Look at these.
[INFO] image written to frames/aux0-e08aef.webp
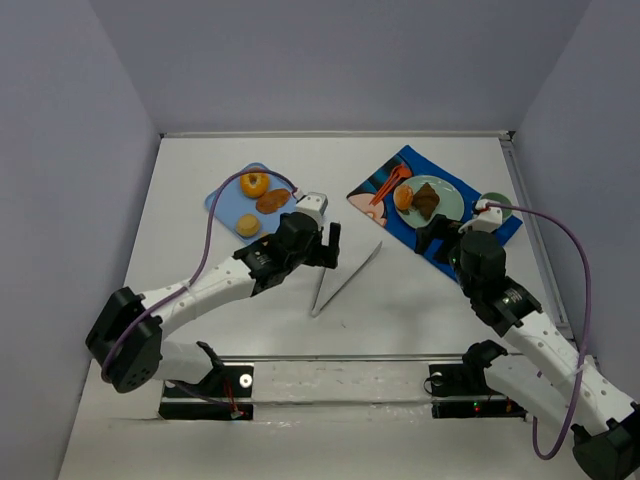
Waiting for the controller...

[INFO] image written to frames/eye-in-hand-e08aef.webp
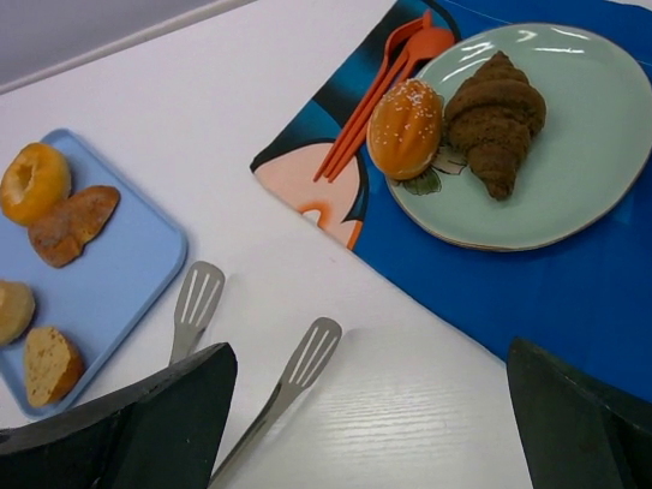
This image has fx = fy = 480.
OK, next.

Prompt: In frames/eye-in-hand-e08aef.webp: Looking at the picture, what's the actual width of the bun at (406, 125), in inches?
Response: 2.7

